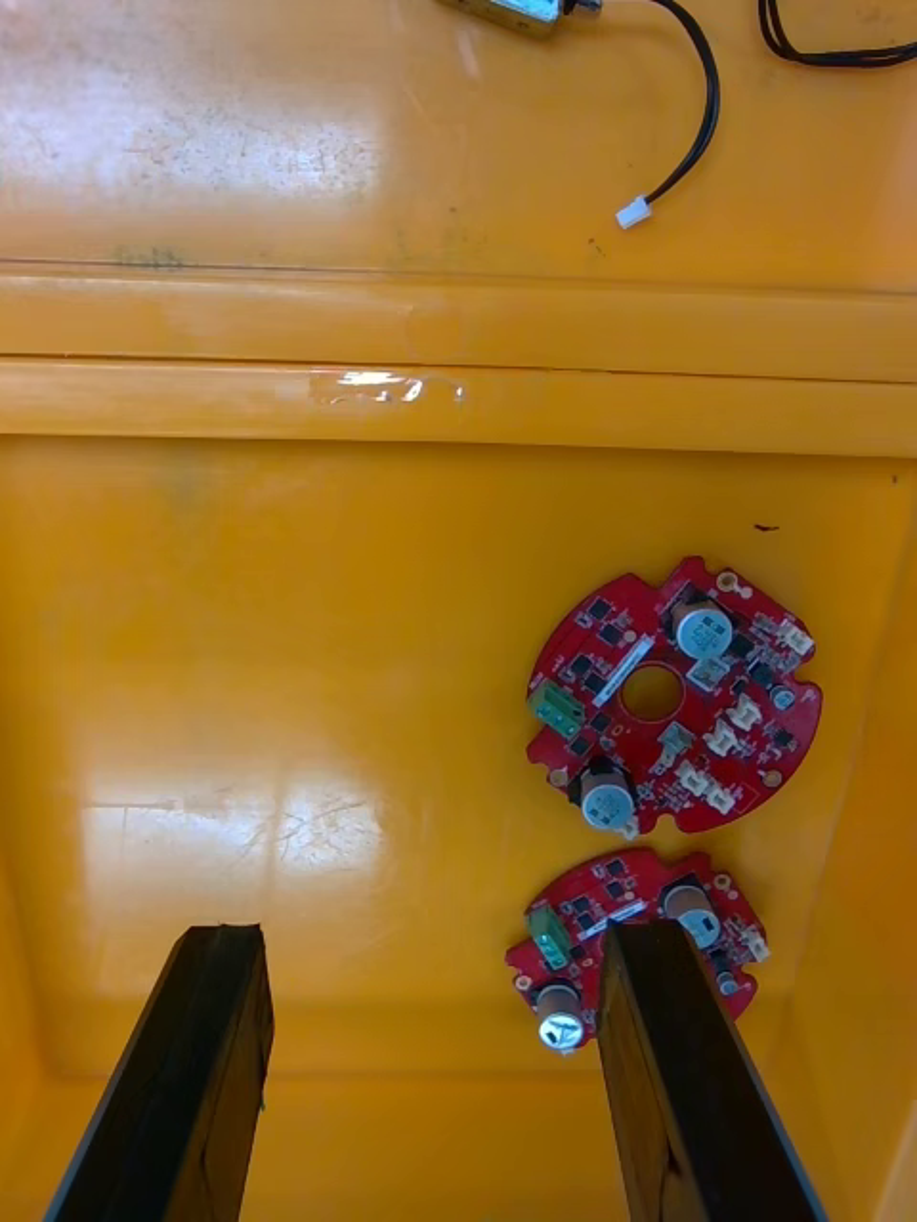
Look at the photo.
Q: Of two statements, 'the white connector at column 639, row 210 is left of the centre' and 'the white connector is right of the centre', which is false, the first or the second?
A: the first
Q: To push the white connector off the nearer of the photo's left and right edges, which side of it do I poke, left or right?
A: left
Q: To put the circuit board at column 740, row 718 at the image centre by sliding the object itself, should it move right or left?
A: left
